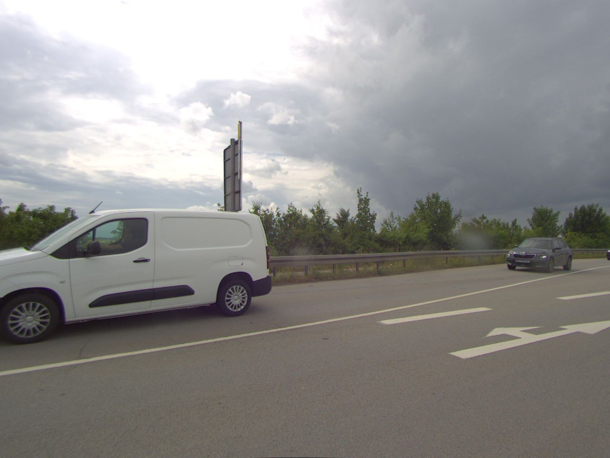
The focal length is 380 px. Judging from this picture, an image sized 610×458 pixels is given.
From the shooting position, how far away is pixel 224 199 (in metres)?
16.5

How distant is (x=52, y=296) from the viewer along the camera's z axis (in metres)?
4.97

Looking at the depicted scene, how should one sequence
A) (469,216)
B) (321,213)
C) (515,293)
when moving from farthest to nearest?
(469,216) > (321,213) > (515,293)

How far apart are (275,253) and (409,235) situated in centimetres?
1894

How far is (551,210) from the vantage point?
3969 centimetres

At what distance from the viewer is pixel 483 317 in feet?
23.0

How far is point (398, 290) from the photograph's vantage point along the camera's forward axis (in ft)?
33.2

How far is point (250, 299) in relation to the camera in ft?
22.3

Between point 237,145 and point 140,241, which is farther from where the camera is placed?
point 237,145

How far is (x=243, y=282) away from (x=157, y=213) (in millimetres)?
1864

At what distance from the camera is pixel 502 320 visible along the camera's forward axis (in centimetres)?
684

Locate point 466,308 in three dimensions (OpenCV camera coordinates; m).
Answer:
(3.28, 1.57, 7.70)

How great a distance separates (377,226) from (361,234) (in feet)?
19.5

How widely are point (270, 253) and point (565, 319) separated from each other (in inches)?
217

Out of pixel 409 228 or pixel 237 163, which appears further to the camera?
pixel 409 228

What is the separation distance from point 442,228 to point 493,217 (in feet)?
32.1

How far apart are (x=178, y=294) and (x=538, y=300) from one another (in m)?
8.17

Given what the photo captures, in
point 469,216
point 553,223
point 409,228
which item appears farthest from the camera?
point 553,223

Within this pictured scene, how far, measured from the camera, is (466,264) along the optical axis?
19316 millimetres

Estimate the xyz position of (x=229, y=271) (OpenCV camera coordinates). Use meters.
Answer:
(-1.33, 0.72, 6.57)

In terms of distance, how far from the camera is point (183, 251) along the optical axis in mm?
6049

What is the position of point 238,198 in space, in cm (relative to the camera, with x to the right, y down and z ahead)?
(-267, -118, 1505)
